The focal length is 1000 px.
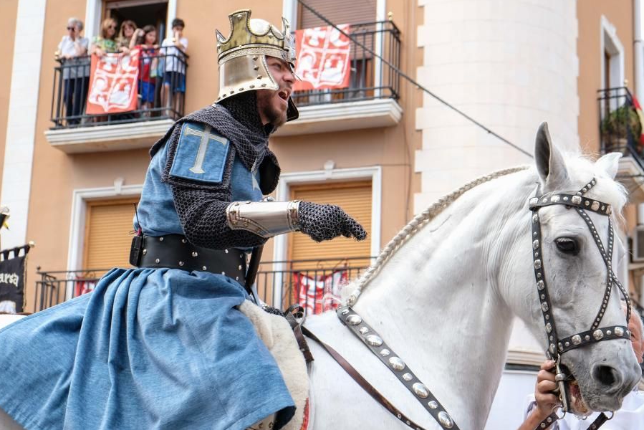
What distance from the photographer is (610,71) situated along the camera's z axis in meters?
17.9

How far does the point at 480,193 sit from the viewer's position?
403cm

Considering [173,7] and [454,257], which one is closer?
[454,257]

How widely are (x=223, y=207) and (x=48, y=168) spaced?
41.5 ft

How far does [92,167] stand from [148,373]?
12159mm

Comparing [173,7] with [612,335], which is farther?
[173,7]

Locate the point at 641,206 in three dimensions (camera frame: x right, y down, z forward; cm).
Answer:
(583, -16, 1834)

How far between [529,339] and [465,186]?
9.09 metres

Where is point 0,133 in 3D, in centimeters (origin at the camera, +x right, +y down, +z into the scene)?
(-515, -130, 1605)

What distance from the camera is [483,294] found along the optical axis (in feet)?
12.7

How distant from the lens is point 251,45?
13.7 feet

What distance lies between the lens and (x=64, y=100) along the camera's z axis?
50.5 ft

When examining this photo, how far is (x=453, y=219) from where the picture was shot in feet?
13.1

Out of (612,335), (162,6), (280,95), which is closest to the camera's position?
(612,335)

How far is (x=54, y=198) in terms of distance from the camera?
608 inches

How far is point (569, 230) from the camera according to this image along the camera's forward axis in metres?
3.65

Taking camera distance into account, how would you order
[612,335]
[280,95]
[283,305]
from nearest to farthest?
[612,335] → [280,95] → [283,305]

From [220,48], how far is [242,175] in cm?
68

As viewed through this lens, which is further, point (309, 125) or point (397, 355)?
point (309, 125)

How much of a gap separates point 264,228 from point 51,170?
41.7 ft

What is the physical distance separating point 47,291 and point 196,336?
11742 mm

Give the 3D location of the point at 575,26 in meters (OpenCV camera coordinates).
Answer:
(3.81, -2.83, 15.10)

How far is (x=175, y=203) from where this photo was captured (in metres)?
3.70
